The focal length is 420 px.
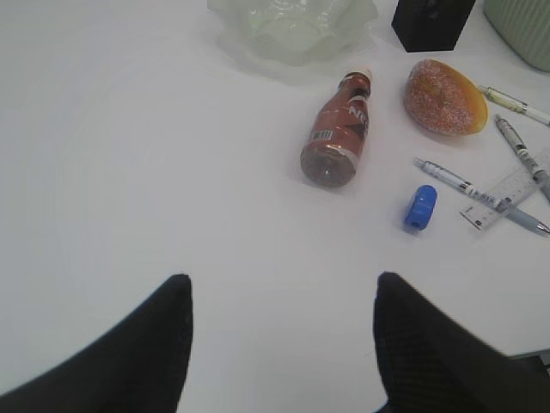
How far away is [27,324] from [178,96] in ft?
0.95

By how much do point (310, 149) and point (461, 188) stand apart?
0.553 ft

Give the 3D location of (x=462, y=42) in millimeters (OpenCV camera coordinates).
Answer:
(271, -217, 620)

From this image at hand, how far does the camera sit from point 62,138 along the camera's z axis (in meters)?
0.46

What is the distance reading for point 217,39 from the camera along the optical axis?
58.5cm

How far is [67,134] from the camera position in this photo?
45.9 cm

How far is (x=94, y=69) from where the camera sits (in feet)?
1.74

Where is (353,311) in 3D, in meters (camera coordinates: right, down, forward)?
(0.066, 0.101, 0.359)

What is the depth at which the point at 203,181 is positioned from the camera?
433 millimetres

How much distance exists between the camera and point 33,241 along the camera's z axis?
38.0 centimetres

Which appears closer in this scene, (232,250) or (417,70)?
(232,250)

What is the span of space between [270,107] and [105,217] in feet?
0.74

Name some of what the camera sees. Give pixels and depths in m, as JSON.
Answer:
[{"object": "coffee bottle", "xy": [337, 131], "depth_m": 0.409}]

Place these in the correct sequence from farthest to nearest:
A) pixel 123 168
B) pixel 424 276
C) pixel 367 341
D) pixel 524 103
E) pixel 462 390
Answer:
pixel 524 103, pixel 123 168, pixel 424 276, pixel 367 341, pixel 462 390

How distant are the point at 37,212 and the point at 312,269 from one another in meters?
0.26

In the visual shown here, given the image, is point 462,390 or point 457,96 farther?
point 457,96

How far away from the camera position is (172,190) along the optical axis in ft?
1.39

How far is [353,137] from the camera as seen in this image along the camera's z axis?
1.356ft
